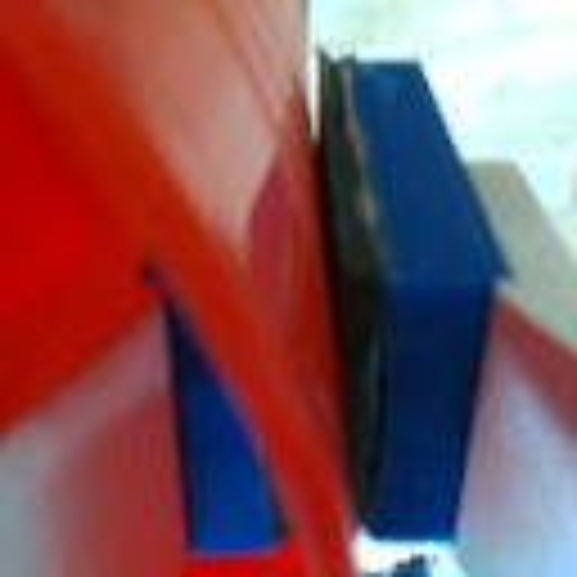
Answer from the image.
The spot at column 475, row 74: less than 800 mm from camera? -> yes
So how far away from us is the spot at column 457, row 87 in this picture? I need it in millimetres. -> 381 mm
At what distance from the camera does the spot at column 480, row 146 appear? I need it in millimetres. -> 393 mm
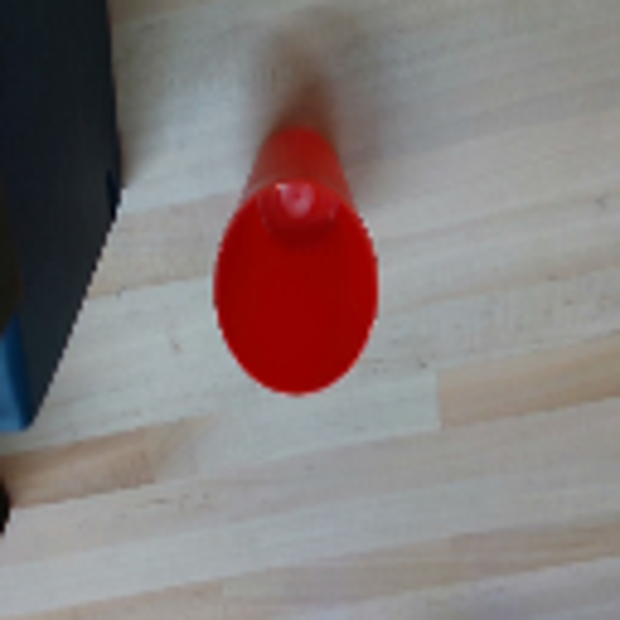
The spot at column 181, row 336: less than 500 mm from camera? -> yes
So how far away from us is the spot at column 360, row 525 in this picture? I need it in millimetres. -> 411 mm
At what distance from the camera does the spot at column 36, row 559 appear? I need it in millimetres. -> 414 mm
